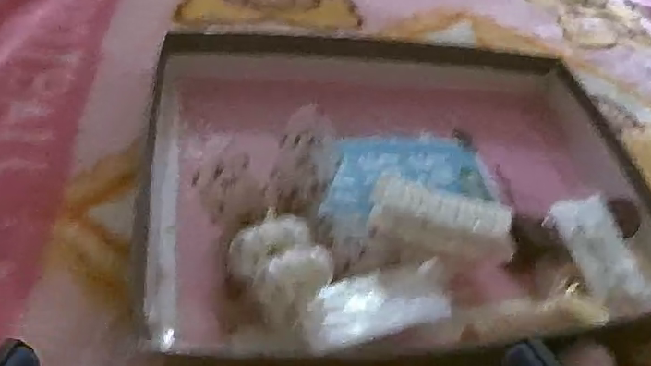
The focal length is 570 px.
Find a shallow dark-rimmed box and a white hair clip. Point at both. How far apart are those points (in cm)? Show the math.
Shallow dark-rimmed box: at (175, 46), depth ~ 36.5 cm
White hair clip: at (440, 216), depth ~ 26.8 cm
Offset across the image ~ 18.1 cm
Depth offset = 36.5 - 26.8 = 9.7 cm
Straight-line distance = sqrt(offset across the image**2 + depth offset**2) = sqrt(18.1**2 + 9.7**2) = 20.5 cm
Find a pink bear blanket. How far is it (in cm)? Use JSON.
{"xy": [48, 64], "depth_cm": 38.3}
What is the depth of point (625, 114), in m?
0.43
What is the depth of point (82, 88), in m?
0.37
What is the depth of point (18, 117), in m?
0.34
